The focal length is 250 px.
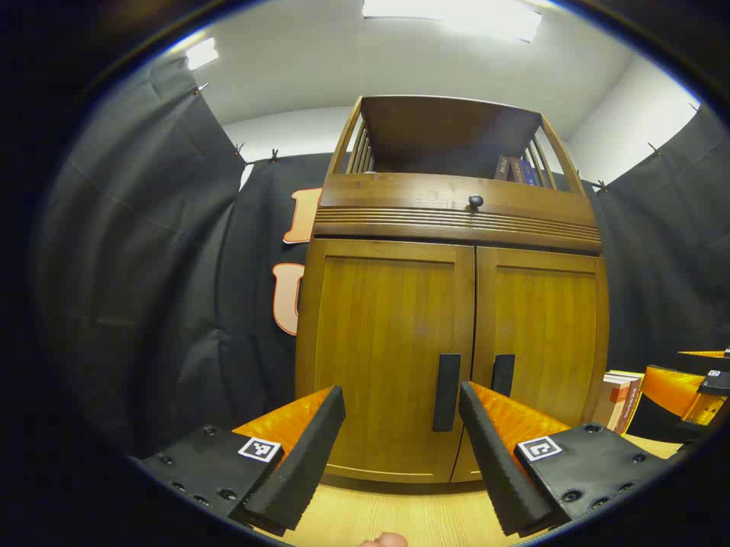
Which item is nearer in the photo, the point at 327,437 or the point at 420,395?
the point at 327,437

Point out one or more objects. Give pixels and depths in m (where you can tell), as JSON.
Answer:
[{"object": "desk", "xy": [411, 518]}, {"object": "shoe cabinet", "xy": [449, 303], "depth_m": 0.355}]

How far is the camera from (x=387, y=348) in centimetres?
35.7

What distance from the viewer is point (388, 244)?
0.40 meters

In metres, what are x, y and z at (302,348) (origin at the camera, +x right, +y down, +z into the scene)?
(-0.104, 0.135, 0.373)

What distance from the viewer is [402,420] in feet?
1.05

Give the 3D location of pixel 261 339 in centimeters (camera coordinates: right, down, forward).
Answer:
(-45.3, 31.4, 95.0)

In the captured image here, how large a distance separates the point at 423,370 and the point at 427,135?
31.44 inches

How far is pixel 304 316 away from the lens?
385mm

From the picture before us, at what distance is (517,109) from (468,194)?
0.49 meters

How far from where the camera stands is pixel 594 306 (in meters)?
0.29

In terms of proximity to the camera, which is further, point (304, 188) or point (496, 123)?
point (304, 188)

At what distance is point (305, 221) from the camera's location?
38.85 inches

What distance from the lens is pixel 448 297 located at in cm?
35.8

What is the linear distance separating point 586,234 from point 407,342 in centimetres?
42.1

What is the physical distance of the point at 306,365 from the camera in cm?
36.5

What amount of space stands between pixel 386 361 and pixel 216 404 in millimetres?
908

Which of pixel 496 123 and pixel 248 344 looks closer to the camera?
pixel 496 123
